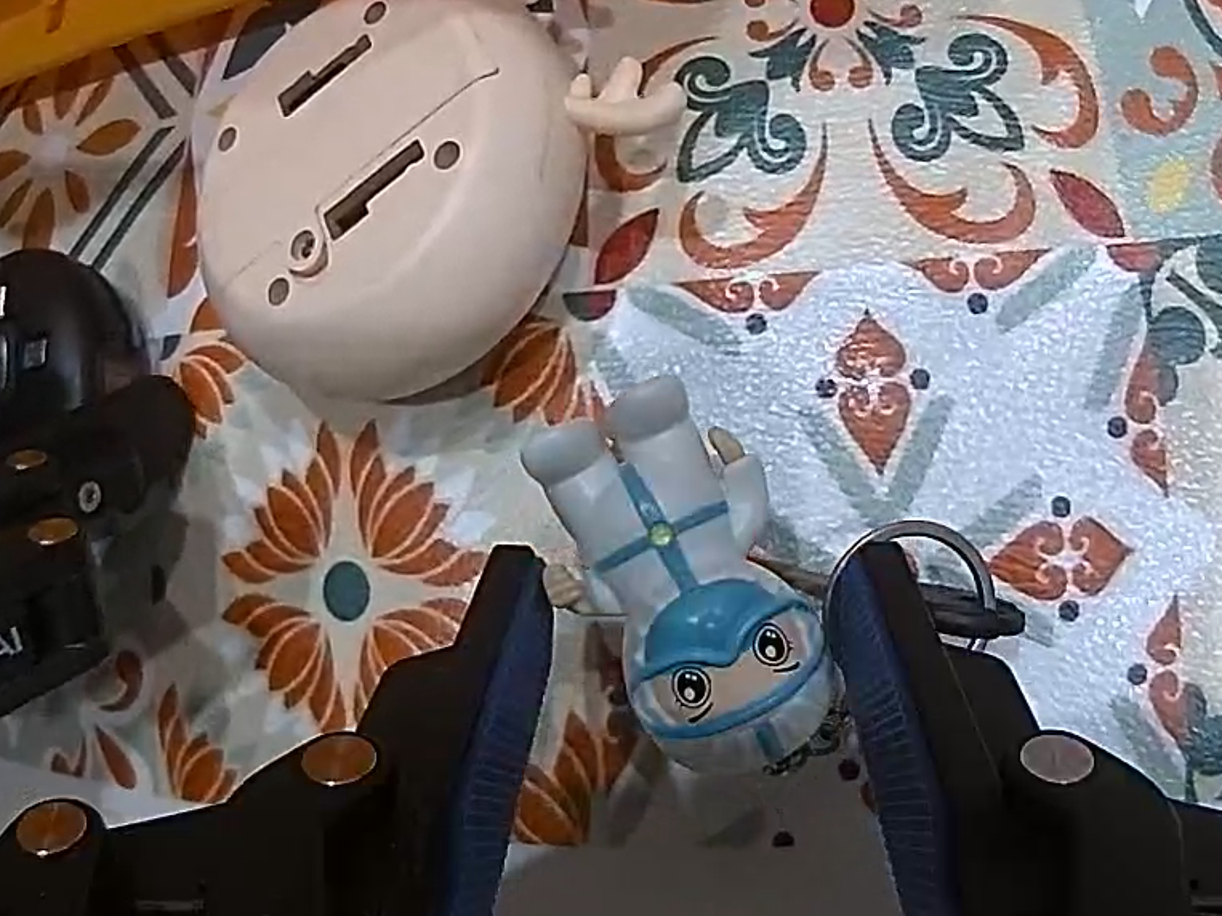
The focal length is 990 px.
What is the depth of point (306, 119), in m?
0.14
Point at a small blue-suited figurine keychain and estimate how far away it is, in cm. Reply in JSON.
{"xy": [665, 505], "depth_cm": 11.8}
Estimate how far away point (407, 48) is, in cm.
14.3
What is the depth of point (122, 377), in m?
0.16
